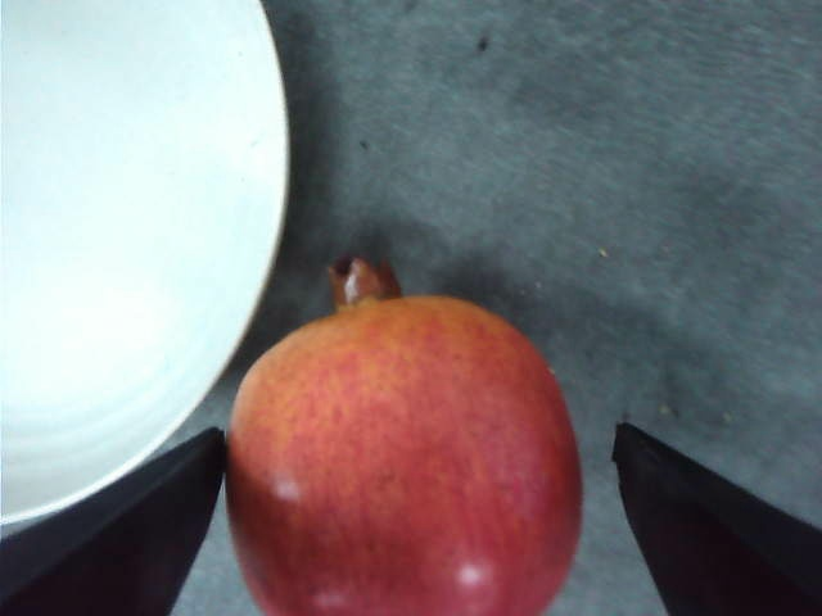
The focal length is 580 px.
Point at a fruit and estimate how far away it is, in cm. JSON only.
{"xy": [403, 481], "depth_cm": 9.6}
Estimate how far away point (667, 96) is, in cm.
15.7
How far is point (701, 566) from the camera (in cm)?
8.9
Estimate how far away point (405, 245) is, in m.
0.165
